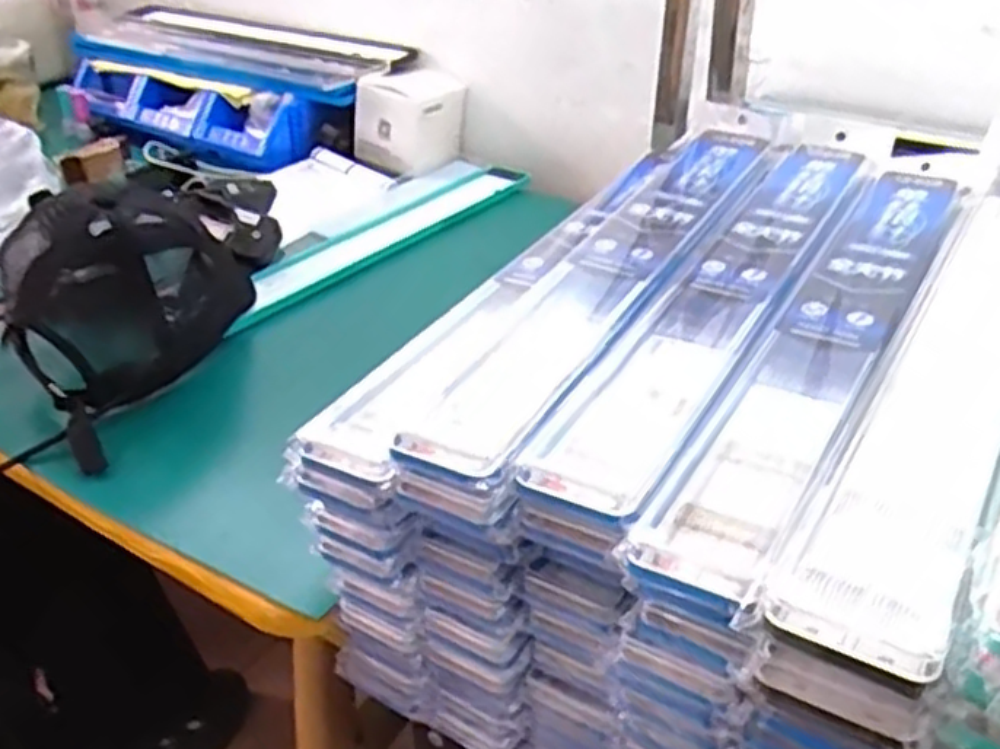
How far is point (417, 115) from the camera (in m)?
1.091
